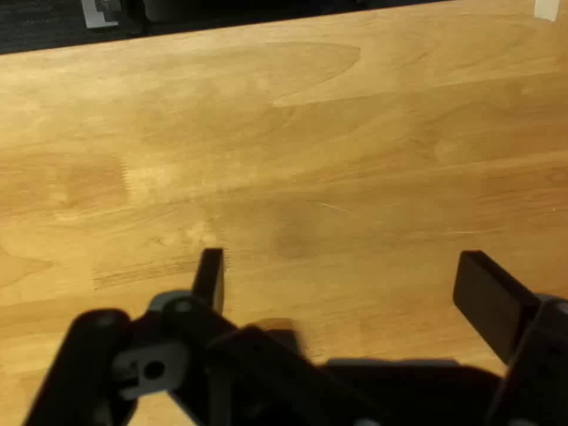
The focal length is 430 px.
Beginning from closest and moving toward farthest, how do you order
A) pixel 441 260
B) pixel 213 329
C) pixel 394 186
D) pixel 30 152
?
1. pixel 213 329
2. pixel 30 152
3. pixel 394 186
4. pixel 441 260

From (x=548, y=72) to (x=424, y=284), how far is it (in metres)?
0.235

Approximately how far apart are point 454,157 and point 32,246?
415mm

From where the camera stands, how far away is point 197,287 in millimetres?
127

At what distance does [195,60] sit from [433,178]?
0.253m

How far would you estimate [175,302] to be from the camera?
114mm

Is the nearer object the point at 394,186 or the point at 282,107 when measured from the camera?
the point at 282,107

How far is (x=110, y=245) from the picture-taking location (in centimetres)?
40.9

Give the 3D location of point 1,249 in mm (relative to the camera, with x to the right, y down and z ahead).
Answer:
(-268, 35, 395)

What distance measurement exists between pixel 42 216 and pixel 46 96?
0.110 meters

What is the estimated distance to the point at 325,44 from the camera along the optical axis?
0.390m

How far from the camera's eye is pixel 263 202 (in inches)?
16.52

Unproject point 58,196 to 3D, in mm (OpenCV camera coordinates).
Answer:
(-209, -16, 390)

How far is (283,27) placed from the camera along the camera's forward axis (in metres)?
0.382

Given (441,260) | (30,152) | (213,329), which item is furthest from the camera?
(441,260)

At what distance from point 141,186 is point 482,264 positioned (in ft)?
1.059

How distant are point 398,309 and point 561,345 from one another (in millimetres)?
389

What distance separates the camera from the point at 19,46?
1105 millimetres

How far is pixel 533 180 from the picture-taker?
1.493 feet

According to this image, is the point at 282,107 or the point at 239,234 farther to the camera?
the point at 239,234

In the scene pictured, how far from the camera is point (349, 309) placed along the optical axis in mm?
465

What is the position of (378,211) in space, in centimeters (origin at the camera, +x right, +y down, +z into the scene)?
(9.3, -0.1, 43.9)

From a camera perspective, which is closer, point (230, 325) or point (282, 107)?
point (230, 325)
